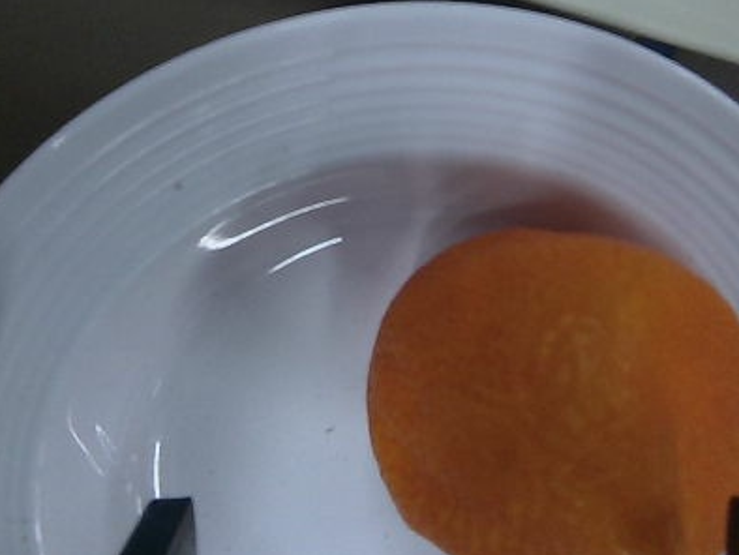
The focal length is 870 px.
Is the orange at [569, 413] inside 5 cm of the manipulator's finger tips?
Yes
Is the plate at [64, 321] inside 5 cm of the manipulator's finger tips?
No
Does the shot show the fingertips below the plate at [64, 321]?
Yes
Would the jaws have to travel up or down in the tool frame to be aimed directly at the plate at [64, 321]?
Up
